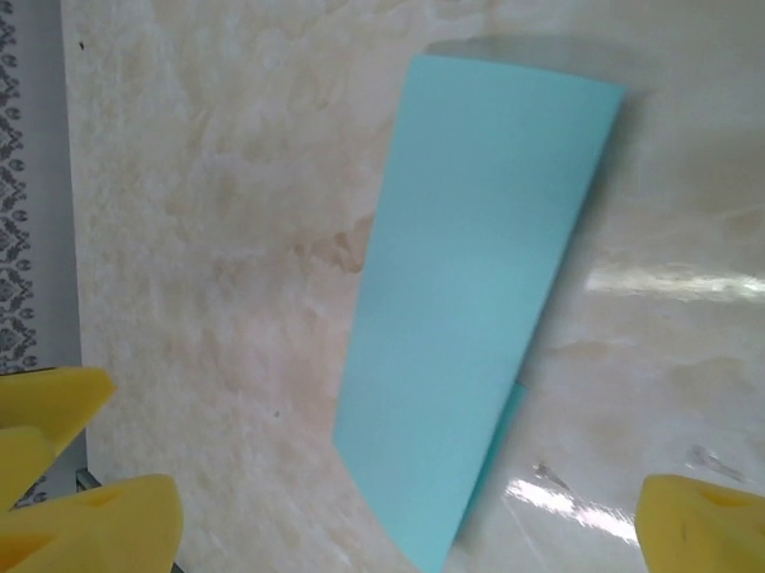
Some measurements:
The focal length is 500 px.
Seen from the camera, the turquoise paper at (496, 151) lies at a depth of 184 mm.
In the plane normal to the approach direction, the tool must move to align with the turquoise paper at (496, 151) by 33 mm right and 45 mm up.
